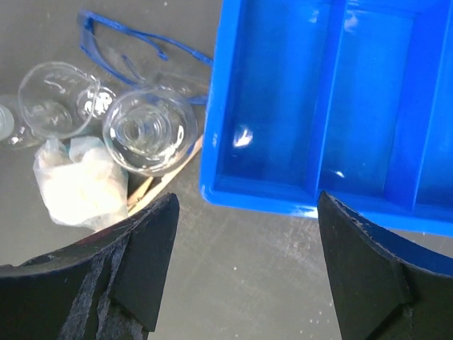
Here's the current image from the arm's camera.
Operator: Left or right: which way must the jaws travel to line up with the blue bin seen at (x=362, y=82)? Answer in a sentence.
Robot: To reach the blue bin seen at (x=362, y=82), the hand has to go right.
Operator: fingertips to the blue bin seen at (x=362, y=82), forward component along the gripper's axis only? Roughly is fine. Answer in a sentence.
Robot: Depth-wise, along the approach, the blue bin seen at (x=362, y=82) lies in front of the fingers by 0.17 meters.
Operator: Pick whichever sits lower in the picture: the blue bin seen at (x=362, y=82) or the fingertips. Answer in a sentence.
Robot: In the picture, the fingertips appear lower than the blue bin seen at (x=362, y=82).
